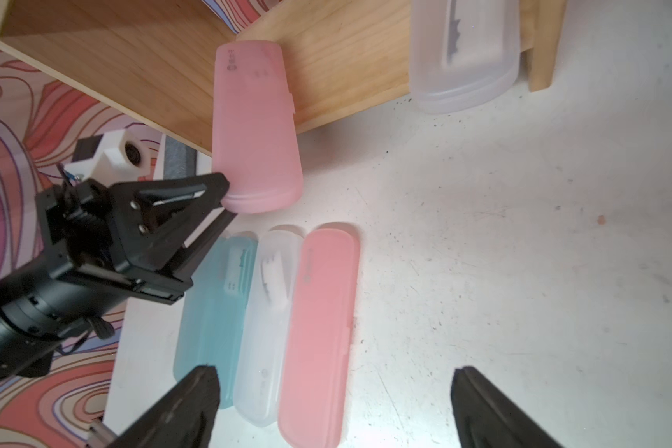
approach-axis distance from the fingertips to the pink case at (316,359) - 13.5 cm.
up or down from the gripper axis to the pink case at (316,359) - Down.
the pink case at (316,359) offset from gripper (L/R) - Left: 2.6 cm.
